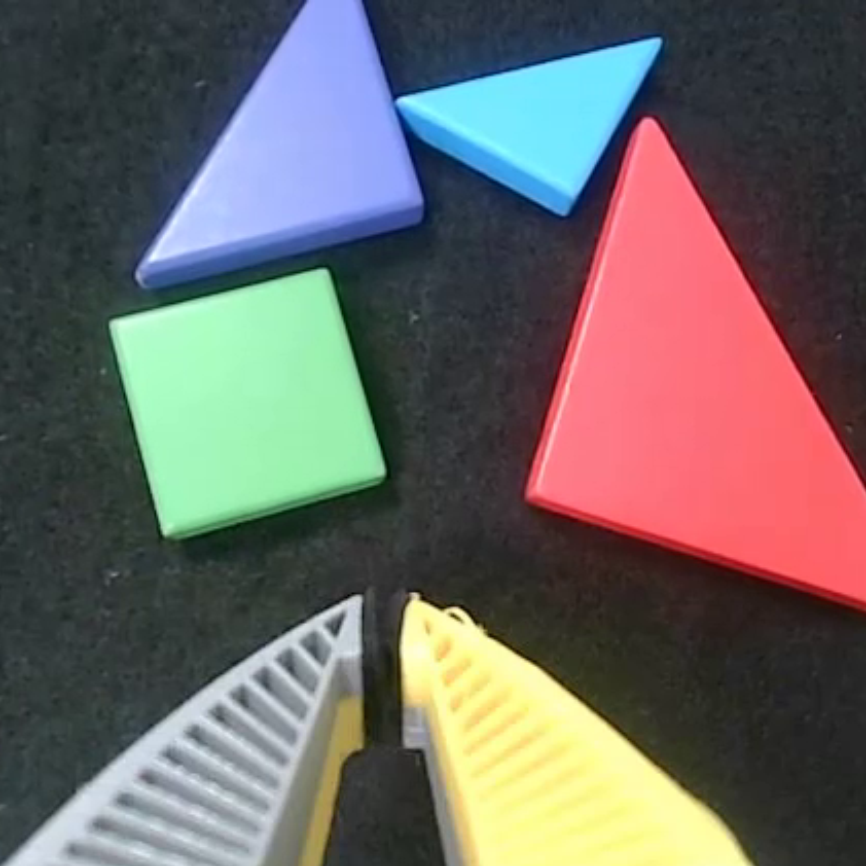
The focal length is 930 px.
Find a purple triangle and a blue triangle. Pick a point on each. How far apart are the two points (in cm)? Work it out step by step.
Purple triangle: pixel (297, 155), depth ≈ 16.3 cm
Blue triangle: pixel (533, 116), depth ≈ 16.8 cm
Offset in the image plane ≈ 4.3 cm
Depth offset = 16.8 - 16.3 = 0.5 cm
Distance = √(offset in the image plane² + depth offset²) = √(4.3² + 0.5²) = 4.3 cm
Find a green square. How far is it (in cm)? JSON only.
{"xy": [245, 402], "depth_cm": 15.7}
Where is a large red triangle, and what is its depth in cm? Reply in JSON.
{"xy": [704, 402], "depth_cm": 16.3}
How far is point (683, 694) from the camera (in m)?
0.161
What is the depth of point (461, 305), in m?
0.173
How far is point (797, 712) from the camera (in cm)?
16.1
